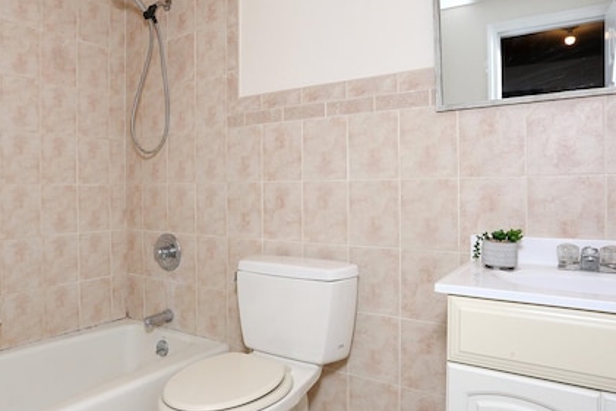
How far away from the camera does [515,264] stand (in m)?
1.39

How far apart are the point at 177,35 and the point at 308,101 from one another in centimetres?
81

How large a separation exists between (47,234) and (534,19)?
6.77ft

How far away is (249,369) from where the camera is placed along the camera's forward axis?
58.3 inches

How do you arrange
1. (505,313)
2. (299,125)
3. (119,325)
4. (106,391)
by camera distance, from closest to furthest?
(505,313) → (106,391) → (299,125) → (119,325)

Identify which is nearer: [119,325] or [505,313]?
[505,313]

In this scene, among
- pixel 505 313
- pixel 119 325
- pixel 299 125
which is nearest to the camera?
pixel 505 313

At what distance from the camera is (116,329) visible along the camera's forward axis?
2132 mm

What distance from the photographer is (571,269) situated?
4.56 ft

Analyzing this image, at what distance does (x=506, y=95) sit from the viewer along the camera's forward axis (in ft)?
4.84

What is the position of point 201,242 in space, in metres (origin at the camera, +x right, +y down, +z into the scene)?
(-0.50, 0.17, 2.06)

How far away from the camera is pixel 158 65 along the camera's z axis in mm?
2174

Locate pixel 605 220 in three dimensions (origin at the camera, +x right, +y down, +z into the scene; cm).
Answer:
(83, 4, 140)

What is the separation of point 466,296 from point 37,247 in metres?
1.77

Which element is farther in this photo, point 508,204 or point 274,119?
point 274,119

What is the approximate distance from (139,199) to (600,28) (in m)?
1.97

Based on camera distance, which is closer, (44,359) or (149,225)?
(44,359)

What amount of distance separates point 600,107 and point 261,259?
1165 mm

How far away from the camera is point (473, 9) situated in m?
1.53

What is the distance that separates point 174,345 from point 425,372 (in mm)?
1092

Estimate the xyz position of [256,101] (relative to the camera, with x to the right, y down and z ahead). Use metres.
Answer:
(-0.23, -0.45, 1.91)

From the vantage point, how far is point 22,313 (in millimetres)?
1849

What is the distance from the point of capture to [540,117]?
4.75ft
